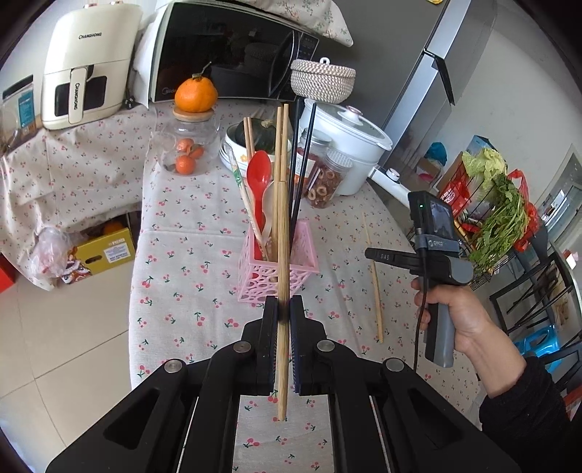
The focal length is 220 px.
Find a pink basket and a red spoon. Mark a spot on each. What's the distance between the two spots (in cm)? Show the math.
Pink basket: pixel (257, 276), depth: about 24.5 cm
Red spoon: pixel (259, 166), depth: about 22.4 cm
Offset in the image plane: about 11.8 cm
Depth offset = 24.5 - 22.4 = 2.1 cm
Distance = sqrt(offset in the image plane^2 + depth offset^2) = sqrt(11.8^2 + 2.1^2) = 12.0 cm
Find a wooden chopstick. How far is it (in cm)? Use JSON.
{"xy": [374, 275], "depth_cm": 40.7}
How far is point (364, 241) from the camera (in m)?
0.469
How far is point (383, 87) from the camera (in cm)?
55.4
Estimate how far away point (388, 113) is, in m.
0.590
